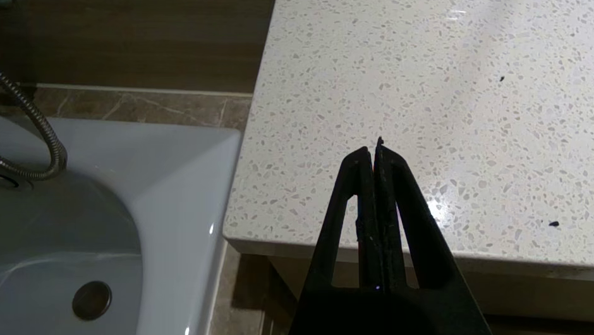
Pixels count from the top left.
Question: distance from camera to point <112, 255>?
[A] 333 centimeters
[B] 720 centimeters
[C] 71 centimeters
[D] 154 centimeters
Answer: C

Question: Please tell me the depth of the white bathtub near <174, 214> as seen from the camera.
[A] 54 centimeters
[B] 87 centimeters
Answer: A

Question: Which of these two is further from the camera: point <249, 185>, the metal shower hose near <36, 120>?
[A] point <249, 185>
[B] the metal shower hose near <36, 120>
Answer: B

